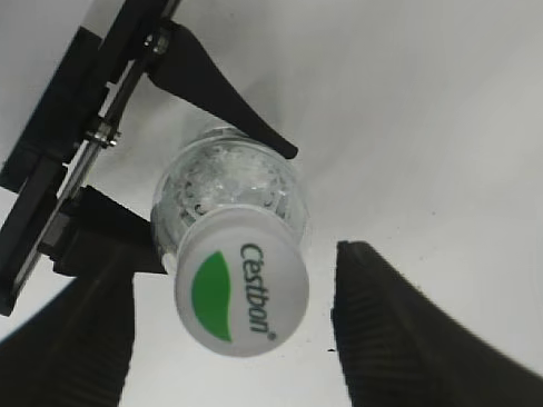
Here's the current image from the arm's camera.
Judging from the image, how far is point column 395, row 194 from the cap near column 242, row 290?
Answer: Somewhere around 0.202 meters.
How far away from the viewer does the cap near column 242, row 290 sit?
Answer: Somewhere near 0.125 meters.
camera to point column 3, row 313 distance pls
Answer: That's 0.213 meters.
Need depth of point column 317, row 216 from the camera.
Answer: Depth: 0.309 meters.
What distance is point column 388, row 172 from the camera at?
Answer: Depth: 0.308 meters.
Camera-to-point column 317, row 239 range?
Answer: Maybe 0.311 meters.
